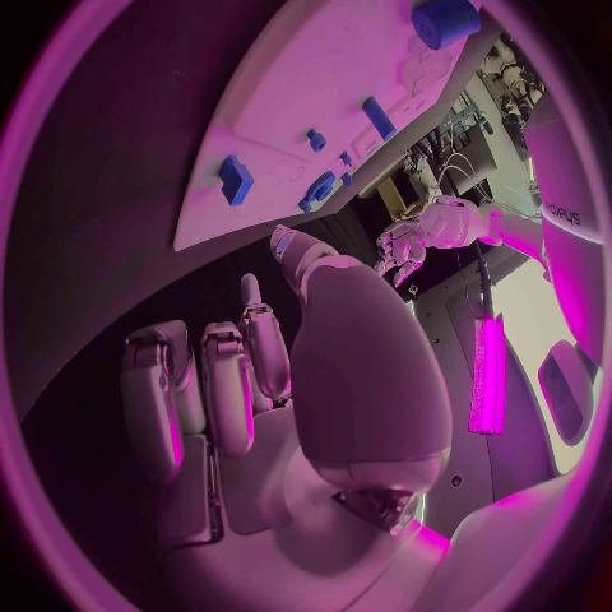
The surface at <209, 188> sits twelve centimetres from the camera.
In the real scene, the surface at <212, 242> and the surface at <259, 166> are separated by twelve centimetres, point to point.
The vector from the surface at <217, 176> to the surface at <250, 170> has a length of three centimetres.
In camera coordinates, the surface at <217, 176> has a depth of twelve centimetres.
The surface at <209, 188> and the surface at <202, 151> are four centimetres apart.
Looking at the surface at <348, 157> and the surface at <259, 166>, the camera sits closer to the surface at <259, 166>.
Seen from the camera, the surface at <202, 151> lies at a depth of nine centimetres.
